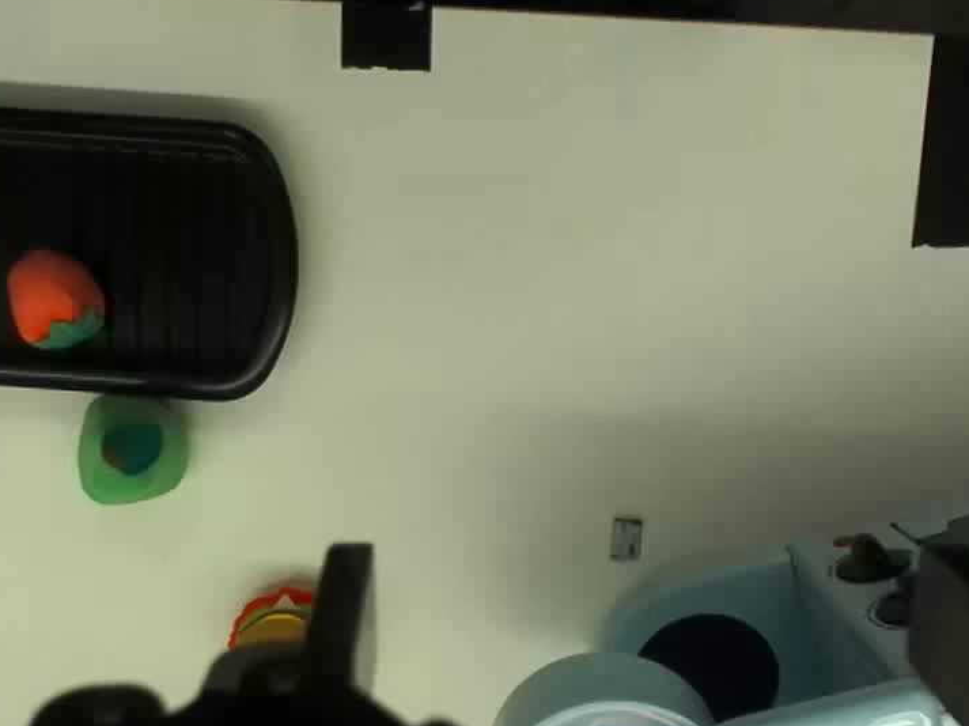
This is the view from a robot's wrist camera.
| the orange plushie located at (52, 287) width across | 4.8cm. |
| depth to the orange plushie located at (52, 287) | 54.3cm. |
